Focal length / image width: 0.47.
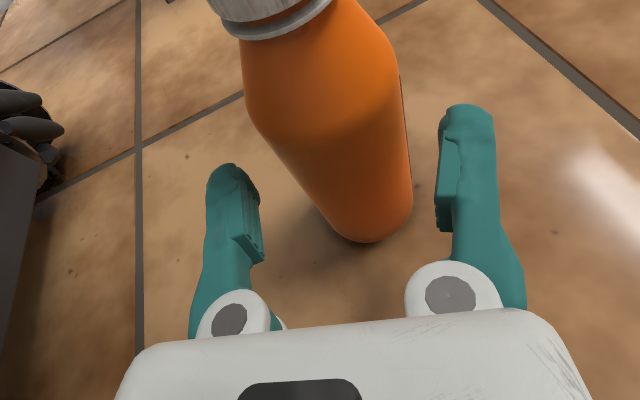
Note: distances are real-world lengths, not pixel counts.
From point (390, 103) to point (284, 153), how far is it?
4.0 centimetres

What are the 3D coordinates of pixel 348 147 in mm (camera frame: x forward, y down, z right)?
(102, -17, 9)

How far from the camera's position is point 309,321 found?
178 millimetres

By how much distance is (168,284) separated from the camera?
0.722ft

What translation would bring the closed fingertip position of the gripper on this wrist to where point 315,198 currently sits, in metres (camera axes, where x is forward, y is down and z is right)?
(0.022, 0.016, -0.010)

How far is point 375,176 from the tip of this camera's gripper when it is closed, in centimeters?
1.6

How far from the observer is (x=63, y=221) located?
286mm

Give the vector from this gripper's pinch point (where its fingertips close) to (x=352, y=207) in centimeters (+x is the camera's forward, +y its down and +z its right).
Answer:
(1.9, 2.0, 0.7)

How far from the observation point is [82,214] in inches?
11.12

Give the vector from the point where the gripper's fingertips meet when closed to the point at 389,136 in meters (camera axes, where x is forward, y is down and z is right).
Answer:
(-0.010, -0.006, 0.018)

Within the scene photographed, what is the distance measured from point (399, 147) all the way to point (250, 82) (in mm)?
63

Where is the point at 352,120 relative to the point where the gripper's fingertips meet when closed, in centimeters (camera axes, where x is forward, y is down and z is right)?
(-2.7, -0.8, 0.2)

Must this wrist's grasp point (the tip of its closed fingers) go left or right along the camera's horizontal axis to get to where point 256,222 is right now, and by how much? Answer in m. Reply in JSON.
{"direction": "left", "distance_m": 0.031}

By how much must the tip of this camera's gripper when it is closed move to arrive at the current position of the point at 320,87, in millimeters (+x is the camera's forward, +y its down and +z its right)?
(-35, -15, -7)

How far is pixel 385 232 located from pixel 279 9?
0.425 feet

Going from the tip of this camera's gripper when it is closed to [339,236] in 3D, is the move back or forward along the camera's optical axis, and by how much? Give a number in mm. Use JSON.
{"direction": "forward", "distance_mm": 73}

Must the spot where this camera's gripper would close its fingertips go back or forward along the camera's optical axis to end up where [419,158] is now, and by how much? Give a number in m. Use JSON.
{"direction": "forward", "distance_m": 0.079}

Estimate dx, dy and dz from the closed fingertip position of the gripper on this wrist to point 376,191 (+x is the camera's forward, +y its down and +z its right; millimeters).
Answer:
(12, 13, 17)

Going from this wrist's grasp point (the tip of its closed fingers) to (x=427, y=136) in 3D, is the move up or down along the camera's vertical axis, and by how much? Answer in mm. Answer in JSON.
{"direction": "up", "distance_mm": 26}

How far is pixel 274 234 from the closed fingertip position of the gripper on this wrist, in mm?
104
